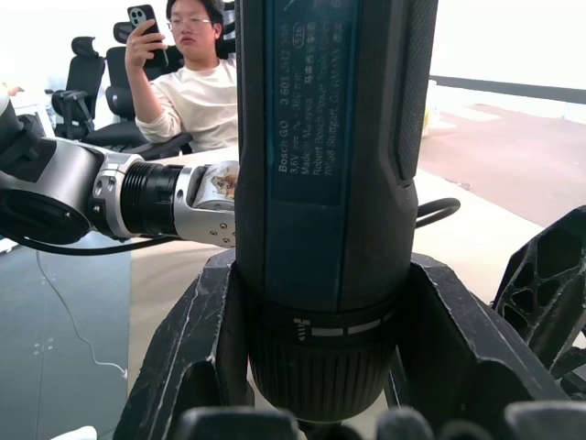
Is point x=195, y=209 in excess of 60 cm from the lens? No
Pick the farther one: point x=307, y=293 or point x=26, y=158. Point x=26, y=158
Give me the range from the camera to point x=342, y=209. 6.3 cm
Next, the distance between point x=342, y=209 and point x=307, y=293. 1.8 cm
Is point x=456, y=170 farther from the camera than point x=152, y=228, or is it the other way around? Point x=456, y=170
